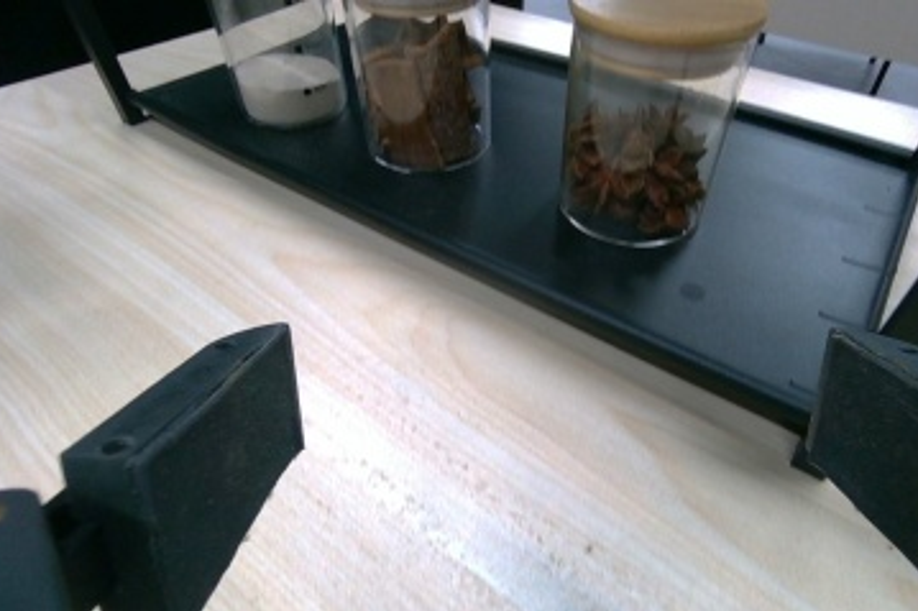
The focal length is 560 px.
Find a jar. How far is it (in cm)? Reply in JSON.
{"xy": [661, 49], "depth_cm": 17.6}
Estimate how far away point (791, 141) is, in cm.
29.5
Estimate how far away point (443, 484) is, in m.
0.165
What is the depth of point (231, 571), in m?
0.146
